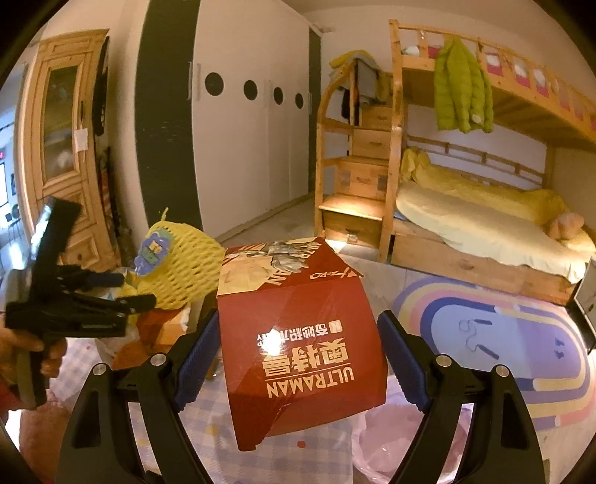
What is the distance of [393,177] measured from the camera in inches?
43.32

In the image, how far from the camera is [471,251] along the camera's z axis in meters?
1.006

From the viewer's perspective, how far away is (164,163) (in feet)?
3.296

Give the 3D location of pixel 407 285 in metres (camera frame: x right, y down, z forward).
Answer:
(0.558, 0.171, 1.112)

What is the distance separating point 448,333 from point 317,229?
3.298ft

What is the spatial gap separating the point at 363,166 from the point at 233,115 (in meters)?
0.970

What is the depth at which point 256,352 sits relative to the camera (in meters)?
0.102

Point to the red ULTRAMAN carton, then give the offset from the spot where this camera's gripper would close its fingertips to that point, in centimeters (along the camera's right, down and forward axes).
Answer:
(298,335), offset (-0.2, 0.4, -2.1)

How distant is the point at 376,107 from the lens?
1787 millimetres

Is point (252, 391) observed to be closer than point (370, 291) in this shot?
Yes

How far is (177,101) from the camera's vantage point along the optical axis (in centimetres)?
92.2

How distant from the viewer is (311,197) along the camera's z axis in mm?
2630

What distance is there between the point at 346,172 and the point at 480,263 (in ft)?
3.544

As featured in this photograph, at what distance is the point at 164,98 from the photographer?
840mm

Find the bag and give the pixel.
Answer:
(391, 447)

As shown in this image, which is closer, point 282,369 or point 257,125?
point 282,369

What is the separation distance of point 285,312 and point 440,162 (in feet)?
8.601

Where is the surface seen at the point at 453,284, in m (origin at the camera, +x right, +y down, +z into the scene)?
(0.870, 0.177, 1.098)

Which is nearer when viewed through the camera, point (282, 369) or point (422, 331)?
point (282, 369)
